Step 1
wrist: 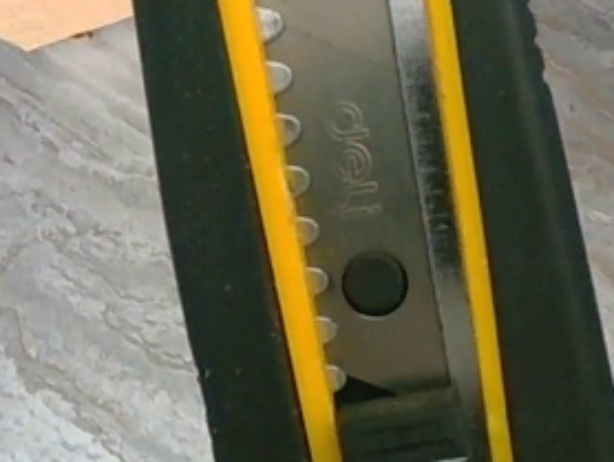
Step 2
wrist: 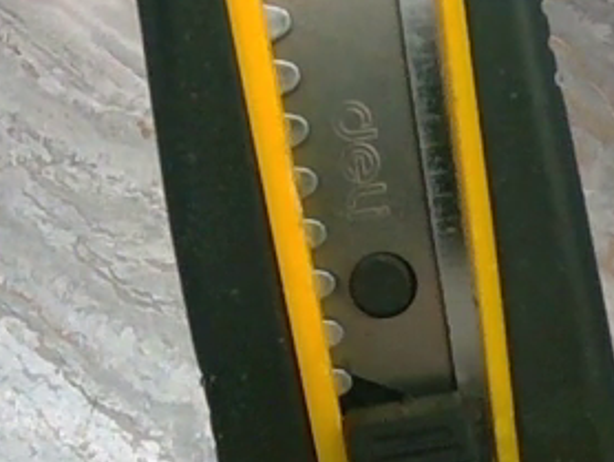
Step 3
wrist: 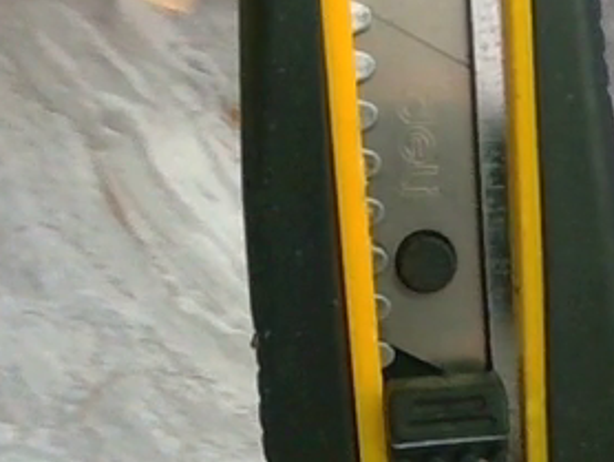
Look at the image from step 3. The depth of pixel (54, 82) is 24 cm.
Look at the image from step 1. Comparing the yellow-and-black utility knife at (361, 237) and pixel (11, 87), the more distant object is pixel (11, 87).
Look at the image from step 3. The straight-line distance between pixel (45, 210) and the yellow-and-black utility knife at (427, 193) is 18 cm.
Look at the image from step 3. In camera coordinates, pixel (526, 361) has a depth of 7 cm.
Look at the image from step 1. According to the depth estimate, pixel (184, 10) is 7 cm from the camera.
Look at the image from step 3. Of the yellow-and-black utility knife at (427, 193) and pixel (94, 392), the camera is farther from pixel (94, 392).
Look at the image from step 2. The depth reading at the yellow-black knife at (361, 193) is 8 cm.
